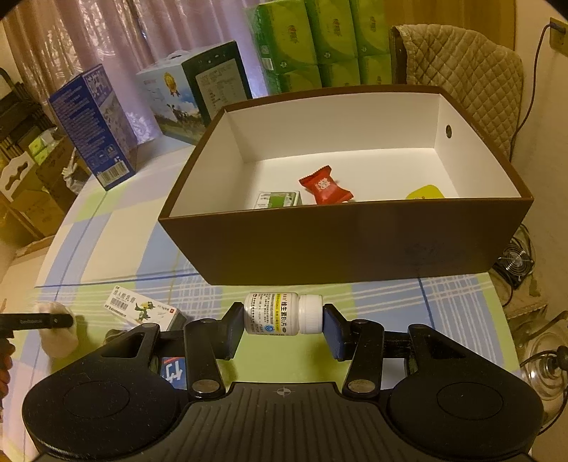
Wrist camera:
### How far does the spot at pixel (392, 229) lie from the point of view of this shot? Reply in plain English.
Somewhere near 0.201 metres.

### What is the distance between the camera and the spot at pixel (369, 176)? Reply in plain English.
Close to 0.370 metres.

### distance from the spot at pixel (392, 229) to the spot at pixel (369, 176)? Reply in plain English.
Around 0.196 metres.

### distance camera the spot at pixel (372, 177)
Reply in plain English.
I'd estimate 0.365 metres.

### What's the depth of the spot at pixel (81, 175) in this frame? Reply in plain English.
Roughly 0.938 metres from the viewpoint.

### The spot at pixel (360, 219) vs the spot at pixel (424, 403): is the first one nearer the camera? (Y/N)
N

### What's the range from the camera to the spot at pixel (153, 240)? Reply in plain English.
About 0.385 metres.

### Please determine how far apart the spot at pixel (153, 240) and the spot at pixel (372, 177) are. Reply in plain English.
That's roughly 0.348 metres.

